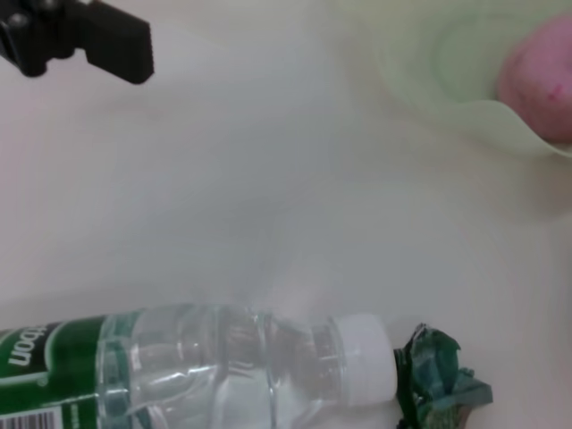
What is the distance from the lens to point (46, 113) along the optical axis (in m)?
0.29

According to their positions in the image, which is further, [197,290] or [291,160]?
[291,160]

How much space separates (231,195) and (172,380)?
0.362 feet

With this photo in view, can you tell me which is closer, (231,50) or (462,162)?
(462,162)

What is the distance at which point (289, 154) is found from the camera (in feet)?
0.92

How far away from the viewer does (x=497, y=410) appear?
0.699 ft

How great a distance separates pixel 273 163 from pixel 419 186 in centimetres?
7.5

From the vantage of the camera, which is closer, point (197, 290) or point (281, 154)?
point (197, 290)

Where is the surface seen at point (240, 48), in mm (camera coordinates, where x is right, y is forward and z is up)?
(-30, 321, 99)

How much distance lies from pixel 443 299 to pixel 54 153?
0.668 ft

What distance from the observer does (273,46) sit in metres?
0.32

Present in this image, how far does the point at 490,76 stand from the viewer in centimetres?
30.1

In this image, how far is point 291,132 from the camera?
0.29 meters

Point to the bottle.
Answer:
[206, 366]

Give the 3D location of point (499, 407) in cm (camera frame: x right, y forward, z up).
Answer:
(8.1, 21.4, -7.5)

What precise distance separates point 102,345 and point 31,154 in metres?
0.15

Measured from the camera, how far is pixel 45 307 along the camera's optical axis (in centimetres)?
23.3

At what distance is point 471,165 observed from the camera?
10.89 inches
